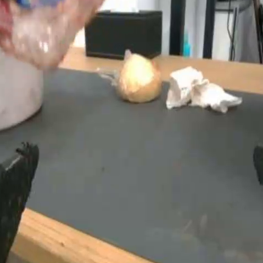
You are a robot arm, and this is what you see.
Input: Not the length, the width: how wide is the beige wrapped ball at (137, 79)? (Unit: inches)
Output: Approx. 3.0 in.
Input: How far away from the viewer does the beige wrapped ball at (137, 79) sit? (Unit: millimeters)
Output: Approx. 457 mm.
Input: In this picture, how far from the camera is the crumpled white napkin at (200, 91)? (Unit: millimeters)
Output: Approx. 438 mm.
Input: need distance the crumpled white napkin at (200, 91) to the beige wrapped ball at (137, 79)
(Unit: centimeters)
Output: Approx. 10.6 cm.
